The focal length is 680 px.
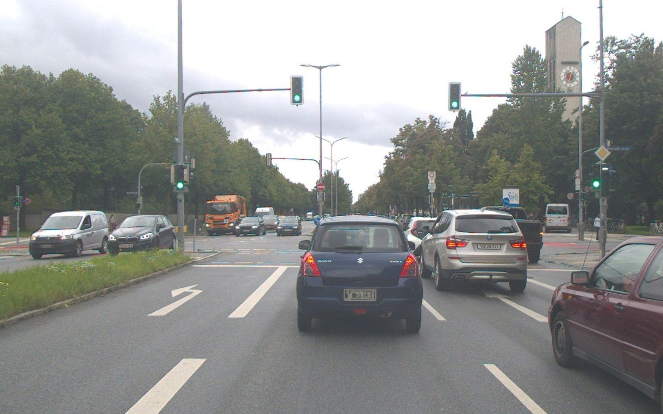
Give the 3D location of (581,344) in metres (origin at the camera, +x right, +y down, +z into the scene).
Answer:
(2.46, 1.29, 6.65)

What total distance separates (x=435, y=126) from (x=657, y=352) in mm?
72678

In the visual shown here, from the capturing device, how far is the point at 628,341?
5.47 m

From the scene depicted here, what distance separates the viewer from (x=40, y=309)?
1044 centimetres

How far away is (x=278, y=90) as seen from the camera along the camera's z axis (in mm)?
24342

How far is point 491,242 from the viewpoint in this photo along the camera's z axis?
13427 millimetres

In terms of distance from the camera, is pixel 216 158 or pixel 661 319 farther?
pixel 216 158

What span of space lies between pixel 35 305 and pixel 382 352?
5.53 meters

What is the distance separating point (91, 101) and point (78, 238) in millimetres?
39963

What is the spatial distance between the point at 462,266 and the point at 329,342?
5641mm

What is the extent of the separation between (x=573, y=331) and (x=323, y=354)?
2.97m

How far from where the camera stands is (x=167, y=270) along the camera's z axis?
17838 millimetres

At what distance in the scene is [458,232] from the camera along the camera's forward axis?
44.5 ft

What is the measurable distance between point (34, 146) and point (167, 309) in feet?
176

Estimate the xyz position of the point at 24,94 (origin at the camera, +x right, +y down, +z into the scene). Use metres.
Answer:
(-26.94, -9.39, 60.67)

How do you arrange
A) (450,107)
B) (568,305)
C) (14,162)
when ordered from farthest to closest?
1. (14,162)
2. (450,107)
3. (568,305)

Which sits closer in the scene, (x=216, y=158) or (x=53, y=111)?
(x=53, y=111)

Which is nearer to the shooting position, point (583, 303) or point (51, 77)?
point (583, 303)

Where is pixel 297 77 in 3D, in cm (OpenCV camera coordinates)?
(-121, -436, 2409)

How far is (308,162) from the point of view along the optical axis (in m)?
53.4

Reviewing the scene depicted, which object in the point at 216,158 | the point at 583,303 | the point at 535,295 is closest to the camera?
the point at 583,303

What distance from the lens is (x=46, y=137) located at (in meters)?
59.6

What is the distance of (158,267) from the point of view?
683 inches
